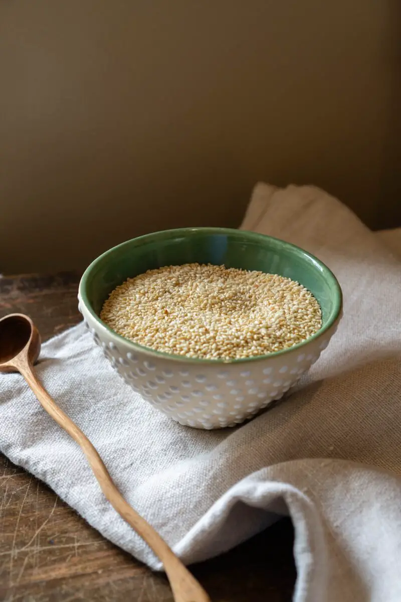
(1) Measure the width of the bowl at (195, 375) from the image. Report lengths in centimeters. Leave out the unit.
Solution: 13.3
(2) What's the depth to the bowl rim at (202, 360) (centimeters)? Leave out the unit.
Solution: 43.0
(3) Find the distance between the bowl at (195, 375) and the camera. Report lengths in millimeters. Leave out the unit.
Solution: 434
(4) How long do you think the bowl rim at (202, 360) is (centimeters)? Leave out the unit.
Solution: 14.0
